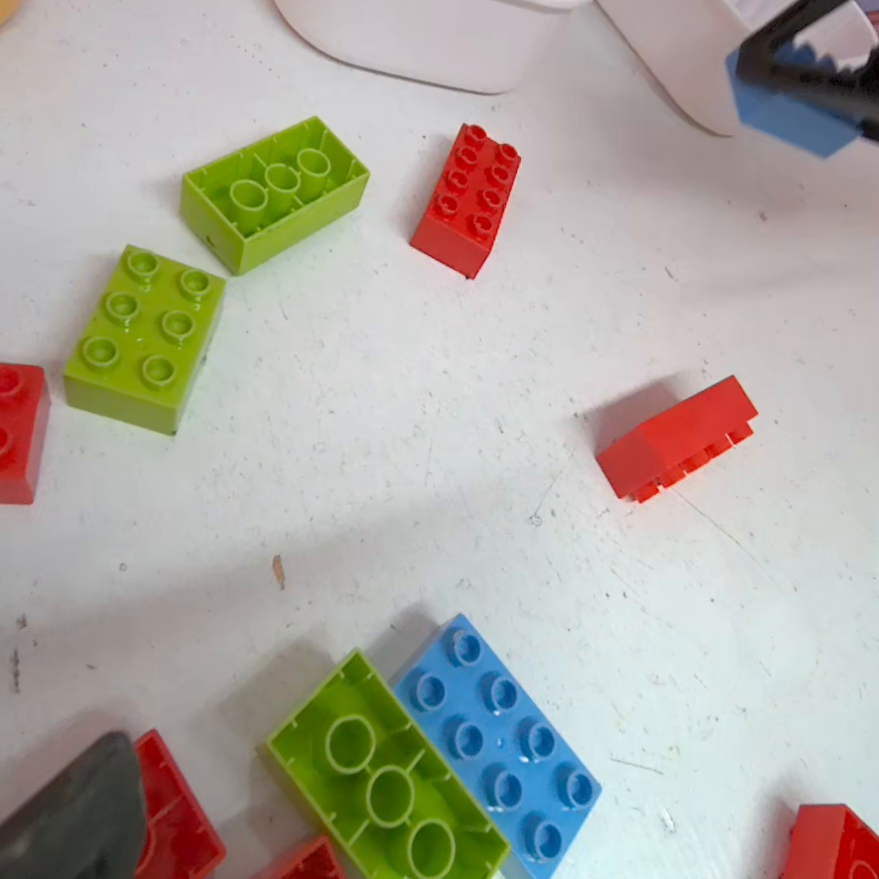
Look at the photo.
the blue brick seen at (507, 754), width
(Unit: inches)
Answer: 1.1 in.
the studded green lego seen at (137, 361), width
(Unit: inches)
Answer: 1.3 in.
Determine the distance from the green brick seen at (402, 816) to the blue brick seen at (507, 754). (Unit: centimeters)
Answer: 3.5 cm.
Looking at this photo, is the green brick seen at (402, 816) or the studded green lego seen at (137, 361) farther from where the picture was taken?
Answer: The studded green lego.
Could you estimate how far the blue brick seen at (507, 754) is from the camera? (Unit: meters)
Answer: 0.191 m.
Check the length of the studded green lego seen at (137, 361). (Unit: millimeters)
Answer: 51 mm.
